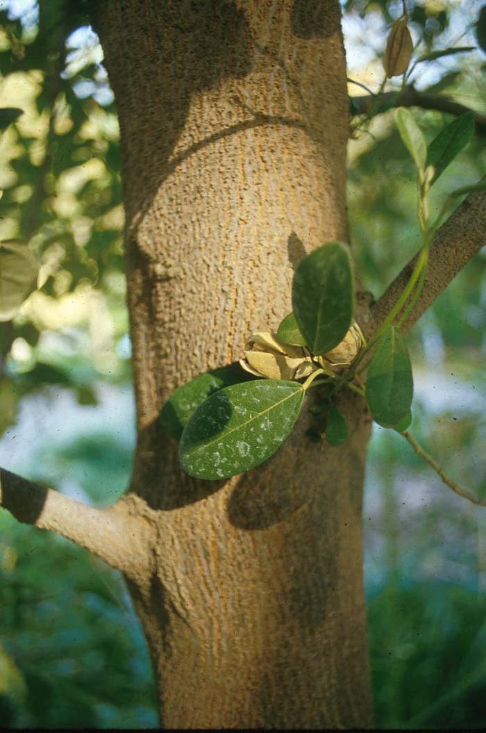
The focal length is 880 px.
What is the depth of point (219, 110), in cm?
52.1
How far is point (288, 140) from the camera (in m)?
0.53
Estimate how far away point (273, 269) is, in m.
0.51
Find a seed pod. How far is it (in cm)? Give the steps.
Location: (275, 358)
Opposite edges: (244, 350), (318, 368)
Span in the image = sqrt((318 - 244)**2 + (368 - 350)**2) = 76 px
True span ~ 4.1 cm
Distance from the camera = focal length * true span / span in the image = 880 * 4.1 / 76 = 47.5 cm
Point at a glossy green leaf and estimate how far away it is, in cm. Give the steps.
Location: (239, 427)
Opposite edges: (181, 465), (301, 386)
Span in the image = sqrt((301 - 181)**2 + (465 - 386)**2) = 144 px
True span ~ 7.4 cm
Distance from the camera = focal length * true span / span in the image = 880 * 7.4 / 144 = 45.2 cm
